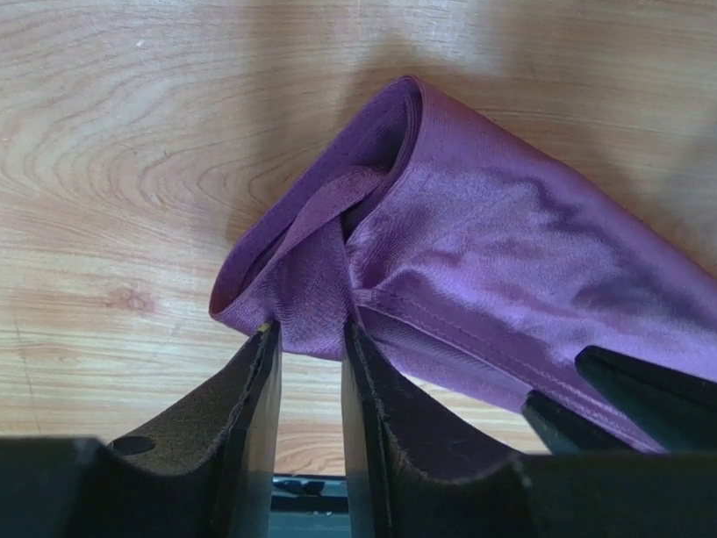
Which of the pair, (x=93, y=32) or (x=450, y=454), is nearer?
(x=450, y=454)

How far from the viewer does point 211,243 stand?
17.0 cm

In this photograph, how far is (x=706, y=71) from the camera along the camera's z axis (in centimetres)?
14.6

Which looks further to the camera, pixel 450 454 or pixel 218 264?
pixel 218 264

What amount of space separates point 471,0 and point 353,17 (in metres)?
0.03

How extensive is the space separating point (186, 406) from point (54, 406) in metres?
0.17

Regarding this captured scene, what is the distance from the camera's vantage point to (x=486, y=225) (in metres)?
0.16

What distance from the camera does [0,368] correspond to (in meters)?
0.20

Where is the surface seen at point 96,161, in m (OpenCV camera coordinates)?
(-0.070, -0.029, 0.147)

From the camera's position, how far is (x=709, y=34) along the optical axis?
140 mm

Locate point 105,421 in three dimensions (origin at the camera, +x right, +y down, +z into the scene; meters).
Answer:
(-0.107, 0.064, 0.232)

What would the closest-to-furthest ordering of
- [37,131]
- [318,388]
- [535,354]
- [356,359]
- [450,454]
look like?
[450,454], [356,359], [37,131], [535,354], [318,388]

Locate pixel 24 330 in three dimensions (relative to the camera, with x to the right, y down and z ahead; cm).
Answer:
(-11.6, 2.1, 18.9)

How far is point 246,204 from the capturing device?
161mm

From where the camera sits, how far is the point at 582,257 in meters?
0.17

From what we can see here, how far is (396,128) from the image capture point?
0.14 metres

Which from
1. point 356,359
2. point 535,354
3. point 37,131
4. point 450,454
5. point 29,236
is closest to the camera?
point 450,454

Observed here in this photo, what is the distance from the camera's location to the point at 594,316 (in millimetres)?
186

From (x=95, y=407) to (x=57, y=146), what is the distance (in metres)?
0.12

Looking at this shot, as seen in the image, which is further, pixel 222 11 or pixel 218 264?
pixel 218 264

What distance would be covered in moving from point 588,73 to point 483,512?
0.13m

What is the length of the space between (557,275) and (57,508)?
0.16m

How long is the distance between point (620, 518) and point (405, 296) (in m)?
0.14
